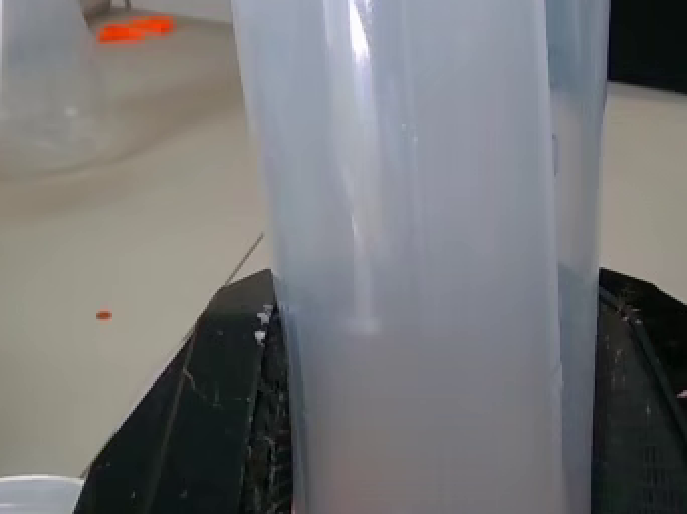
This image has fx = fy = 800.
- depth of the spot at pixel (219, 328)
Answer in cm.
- Somewhere near 7.9 cm.
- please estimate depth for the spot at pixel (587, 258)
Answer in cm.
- Maybe 7.5 cm.
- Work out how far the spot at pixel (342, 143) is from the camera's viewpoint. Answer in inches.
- It's about 2.8 in away.
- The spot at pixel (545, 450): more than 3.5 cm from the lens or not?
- Yes
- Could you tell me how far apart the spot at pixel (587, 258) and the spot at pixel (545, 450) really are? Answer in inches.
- It comes to 0.8 in.
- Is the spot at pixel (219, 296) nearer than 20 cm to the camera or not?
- Yes
